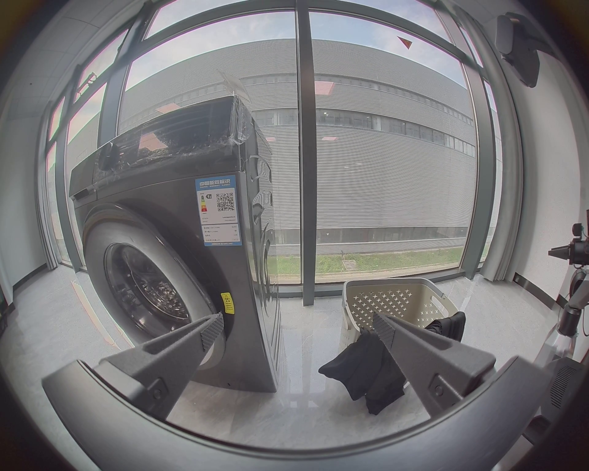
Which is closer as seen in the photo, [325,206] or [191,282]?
[191,282]

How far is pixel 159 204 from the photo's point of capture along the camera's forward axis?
0.713ft

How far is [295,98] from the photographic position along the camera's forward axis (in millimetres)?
687

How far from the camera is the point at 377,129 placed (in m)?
0.729

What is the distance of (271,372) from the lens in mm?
371

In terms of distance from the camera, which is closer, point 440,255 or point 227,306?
point 227,306

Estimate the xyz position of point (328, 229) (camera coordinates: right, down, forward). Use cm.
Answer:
(20.1, -3.6, 92.2)

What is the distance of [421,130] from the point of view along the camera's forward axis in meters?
0.713

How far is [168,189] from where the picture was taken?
210mm

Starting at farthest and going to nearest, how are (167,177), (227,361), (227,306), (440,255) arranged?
(440,255) → (227,361) → (227,306) → (167,177)

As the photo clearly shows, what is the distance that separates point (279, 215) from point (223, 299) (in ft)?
2.143

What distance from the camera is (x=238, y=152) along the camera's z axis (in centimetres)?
20.5

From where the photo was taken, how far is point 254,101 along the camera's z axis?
0.680m

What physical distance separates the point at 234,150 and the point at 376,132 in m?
0.893

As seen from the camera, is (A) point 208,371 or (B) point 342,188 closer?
(A) point 208,371

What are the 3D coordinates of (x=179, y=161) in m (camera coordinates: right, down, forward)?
(-0.172, -0.111, 0.194)

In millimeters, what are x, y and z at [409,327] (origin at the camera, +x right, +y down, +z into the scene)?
(60, 48, 64)

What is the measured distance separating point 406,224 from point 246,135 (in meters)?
1.072

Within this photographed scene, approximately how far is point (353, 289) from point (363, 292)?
0.163ft

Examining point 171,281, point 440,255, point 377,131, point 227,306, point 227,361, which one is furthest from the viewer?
point 440,255

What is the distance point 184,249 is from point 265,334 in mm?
267

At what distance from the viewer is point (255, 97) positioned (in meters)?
0.677

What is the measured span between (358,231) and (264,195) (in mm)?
707
